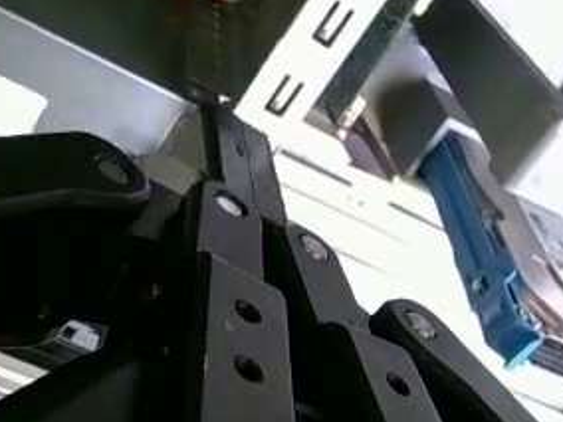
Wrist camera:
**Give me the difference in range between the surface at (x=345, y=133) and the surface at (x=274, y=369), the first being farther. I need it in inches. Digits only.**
8

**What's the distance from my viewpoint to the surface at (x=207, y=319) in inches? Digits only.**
3

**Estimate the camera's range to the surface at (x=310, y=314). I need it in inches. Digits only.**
4

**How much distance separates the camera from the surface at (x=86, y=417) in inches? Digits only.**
3

